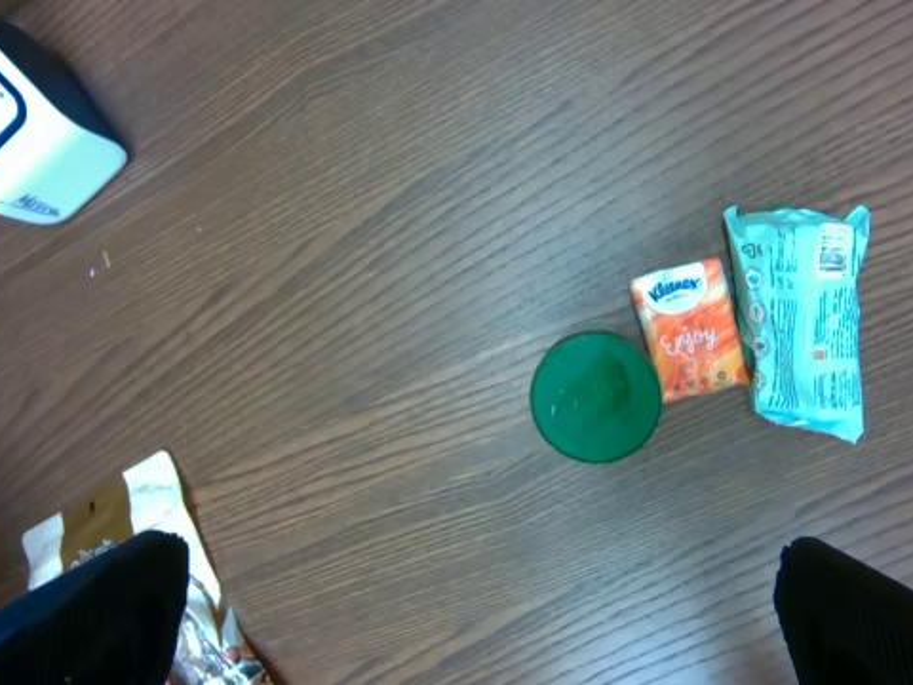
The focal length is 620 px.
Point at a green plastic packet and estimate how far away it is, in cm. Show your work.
Position in the image: (797, 246)
Opposite edges: (797, 211), (800, 428)
Span in the image = sqrt((800 - 797)^2 + (428 - 211)^2) = 217 px
Physical span: about 12.3 cm
Distance = focal length * physical span / span in the image = 620 * 12.3 / 217 = 35.1 cm
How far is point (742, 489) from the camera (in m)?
0.377
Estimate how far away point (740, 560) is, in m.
0.380
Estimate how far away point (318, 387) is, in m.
0.428
